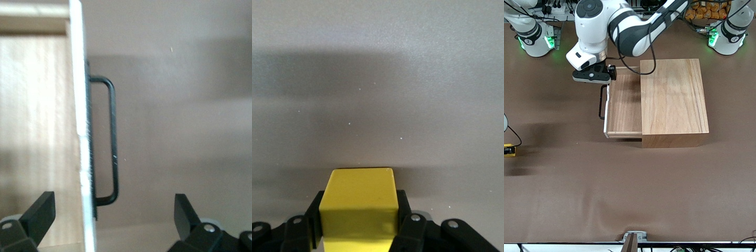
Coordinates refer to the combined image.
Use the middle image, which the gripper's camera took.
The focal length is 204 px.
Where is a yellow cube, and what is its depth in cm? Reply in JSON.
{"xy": [359, 201], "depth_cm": 12.8}
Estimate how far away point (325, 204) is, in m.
0.127
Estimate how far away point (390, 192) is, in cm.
13.7
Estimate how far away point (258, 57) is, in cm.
14.4
